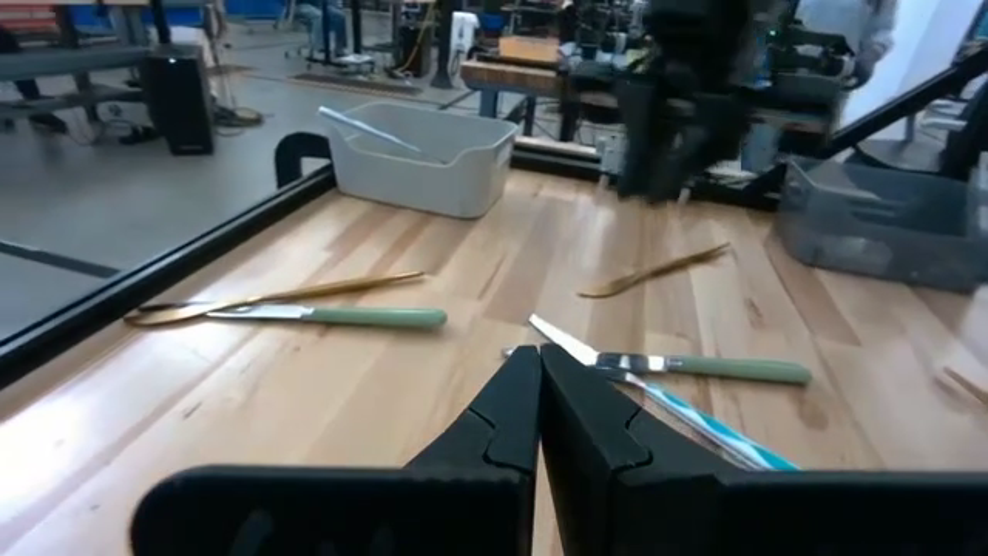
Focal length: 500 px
**Question:** Which way do you tap the gold spoon at (170, 315), left or right in this view, to close the gap between it and the slim handle at (334, 315)?
**Answer:** right

**Question:** A stop to keep the slim handle at (334, 315) from being dragged toward the gripper should go on which side of the slim handle at (334, 315), right or left, in the camera's view?
**Answer:** right

**Question:** With 12 o'clock as straight ahead, which is closer to the direction of the gold spoon at (170, 315) for a viewer at the camera looking where it looks: 3 o'clock or 9 o'clock?
**Answer:** 9 o'clock

